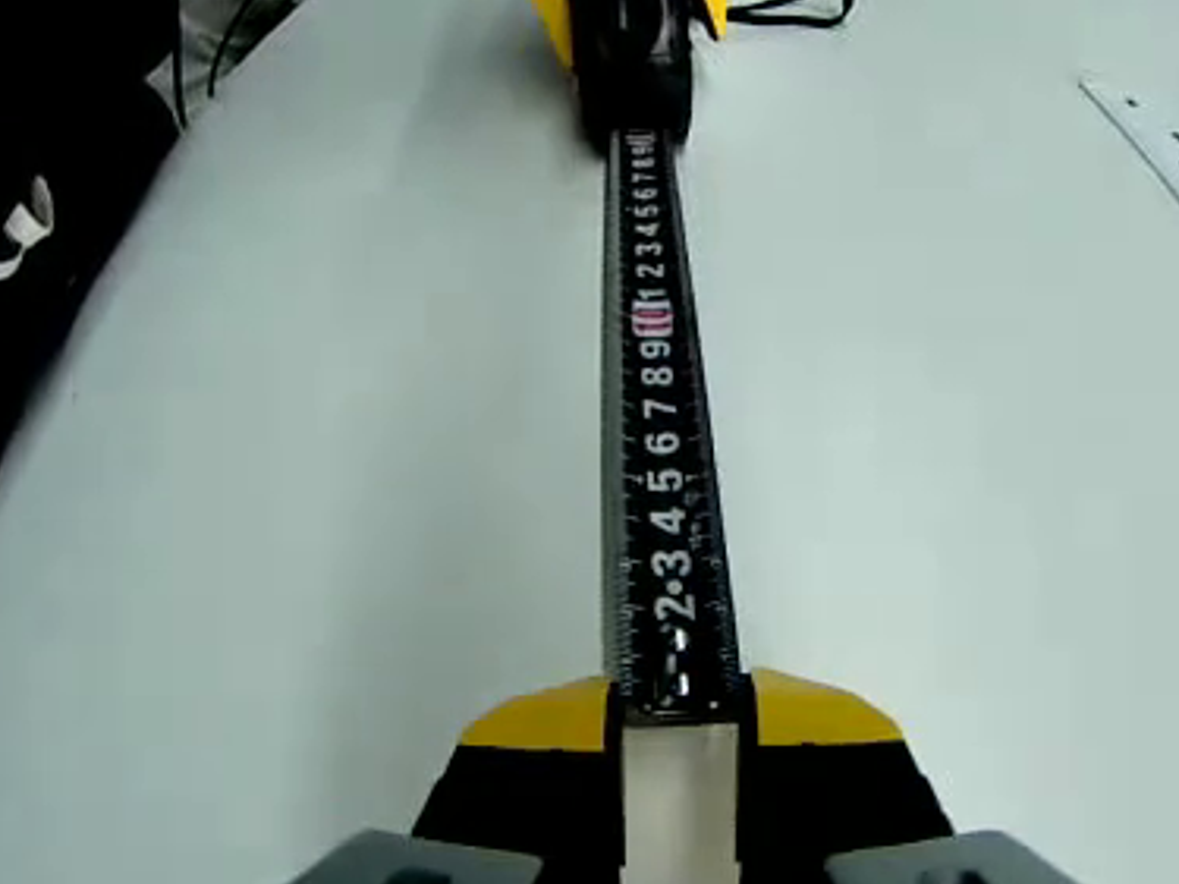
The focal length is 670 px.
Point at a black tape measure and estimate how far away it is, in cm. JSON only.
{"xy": [671, 633], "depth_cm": 12.1}
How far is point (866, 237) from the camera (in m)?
0.220
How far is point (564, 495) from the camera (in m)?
0.166
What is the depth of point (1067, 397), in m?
0.175
